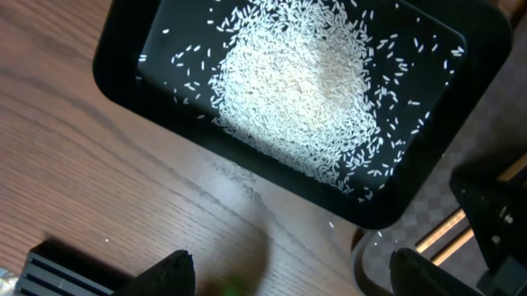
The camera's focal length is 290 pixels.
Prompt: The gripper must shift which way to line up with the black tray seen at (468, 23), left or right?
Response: Right.

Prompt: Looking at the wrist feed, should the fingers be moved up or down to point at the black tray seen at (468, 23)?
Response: Up.

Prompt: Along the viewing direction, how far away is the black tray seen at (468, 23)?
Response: About 8.8 inches.

